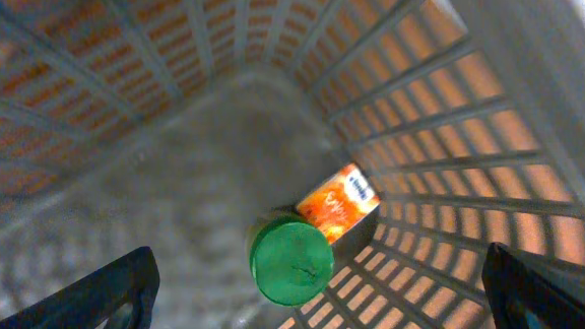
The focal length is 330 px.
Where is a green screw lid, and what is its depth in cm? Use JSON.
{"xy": [291, 253], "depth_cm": 26.0}
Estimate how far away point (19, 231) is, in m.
0.274
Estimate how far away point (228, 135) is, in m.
0.326
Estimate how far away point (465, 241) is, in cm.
24.5
